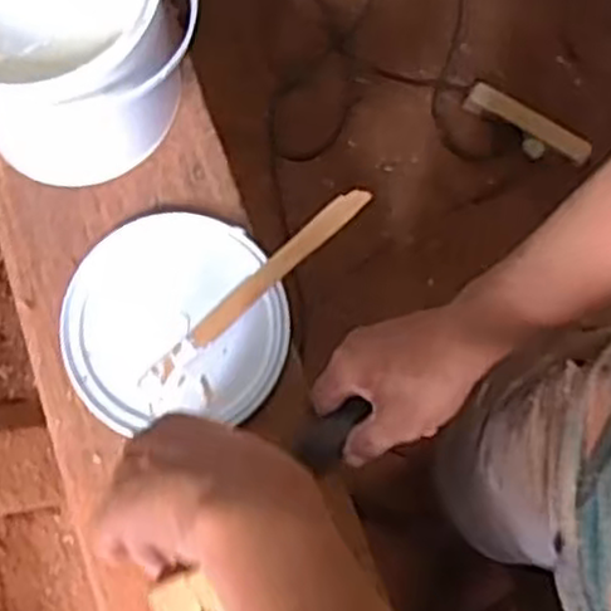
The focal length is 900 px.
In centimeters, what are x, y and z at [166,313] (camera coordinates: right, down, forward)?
(-11.1, 0.6, 71.6)

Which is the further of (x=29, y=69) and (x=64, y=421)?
(x=64, y=421)

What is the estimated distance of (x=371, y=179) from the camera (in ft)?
4.90

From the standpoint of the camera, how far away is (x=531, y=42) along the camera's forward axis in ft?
5.22

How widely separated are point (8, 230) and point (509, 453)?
17.30 inches

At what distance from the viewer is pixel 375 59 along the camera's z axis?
155.7 cm

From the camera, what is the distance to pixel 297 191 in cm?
150.4

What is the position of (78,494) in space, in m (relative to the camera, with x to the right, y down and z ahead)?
(-0.177, 0.146, 0.704)

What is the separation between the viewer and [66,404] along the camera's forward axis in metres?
0.70

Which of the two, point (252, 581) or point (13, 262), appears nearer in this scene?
point (252, 581)

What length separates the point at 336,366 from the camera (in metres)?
0.66

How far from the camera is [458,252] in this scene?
1.49 m

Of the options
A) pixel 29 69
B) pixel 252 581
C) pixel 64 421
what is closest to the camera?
pixel 252 581

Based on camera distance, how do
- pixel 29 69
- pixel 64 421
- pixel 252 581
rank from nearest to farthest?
1. pixel 252 581
2. pixel 29 69
3. pixel 64 421

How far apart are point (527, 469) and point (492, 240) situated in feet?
2.70

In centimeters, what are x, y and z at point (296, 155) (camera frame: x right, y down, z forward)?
(-1.6, -25.2, 149.9)

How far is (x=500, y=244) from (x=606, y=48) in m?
0.42

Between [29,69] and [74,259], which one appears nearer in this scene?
[29,69]

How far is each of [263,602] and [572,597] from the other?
320 millimetres

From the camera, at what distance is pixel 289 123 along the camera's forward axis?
150.1 centimetres

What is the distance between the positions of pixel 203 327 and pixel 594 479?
29.2 centimetres

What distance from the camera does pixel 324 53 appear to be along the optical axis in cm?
156.4

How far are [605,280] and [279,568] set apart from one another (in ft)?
0.83
